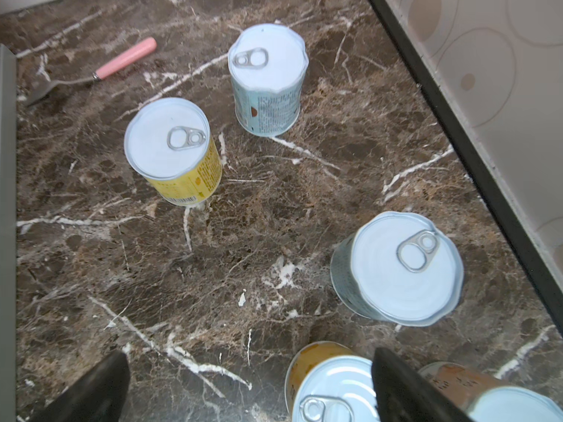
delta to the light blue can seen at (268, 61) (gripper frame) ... right 2.1 cm; up 10.7 cm; forward 20.7 cm
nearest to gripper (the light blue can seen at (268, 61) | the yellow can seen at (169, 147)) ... yellow can
